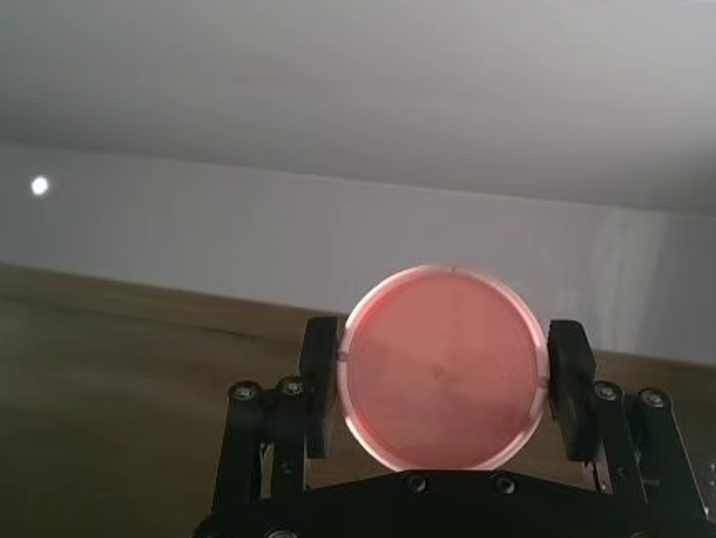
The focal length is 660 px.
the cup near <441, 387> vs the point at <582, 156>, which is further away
the point at <582, 156>

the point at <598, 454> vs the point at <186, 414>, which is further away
the point at <186, 414>

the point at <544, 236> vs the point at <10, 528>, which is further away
the point at <10, 528>

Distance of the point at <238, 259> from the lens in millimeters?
1156 mm

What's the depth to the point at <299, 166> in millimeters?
1109 mm

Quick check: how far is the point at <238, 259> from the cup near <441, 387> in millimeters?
1024 mm

